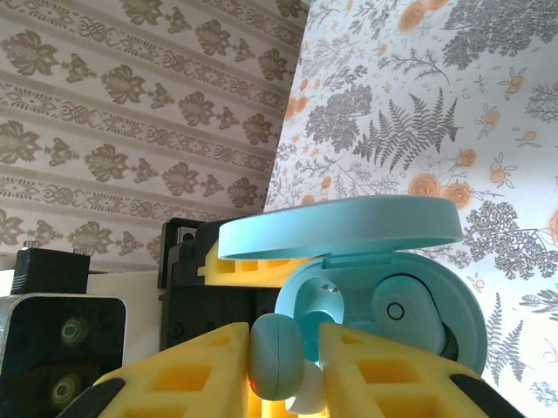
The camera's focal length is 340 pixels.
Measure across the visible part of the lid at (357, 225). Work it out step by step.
Actual span ≈ 5.3 cm
Opposite edges: (219, 238), (458, 217)
Span in the image = sqrt((458 - 219)^2 + (238 - 217)^2) = 240 px
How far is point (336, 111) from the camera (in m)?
0.543
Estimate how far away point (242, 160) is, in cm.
73.4
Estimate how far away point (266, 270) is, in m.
0.122
